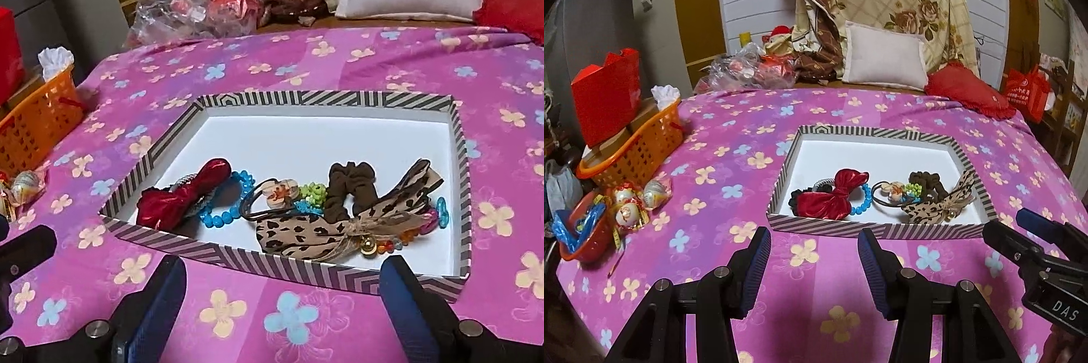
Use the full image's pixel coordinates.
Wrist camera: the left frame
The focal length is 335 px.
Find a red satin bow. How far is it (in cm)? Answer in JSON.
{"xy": [183, 199], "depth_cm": 29.5}
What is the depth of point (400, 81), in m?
0.44
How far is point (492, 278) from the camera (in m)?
0.20
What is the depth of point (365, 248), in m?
0.23
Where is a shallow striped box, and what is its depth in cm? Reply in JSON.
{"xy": [275, 267], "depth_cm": 23.3}
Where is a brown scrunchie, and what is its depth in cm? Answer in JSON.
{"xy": [348, 189], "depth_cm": 27.2}
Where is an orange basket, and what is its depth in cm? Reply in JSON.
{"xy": [26, 126], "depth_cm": 47.8}
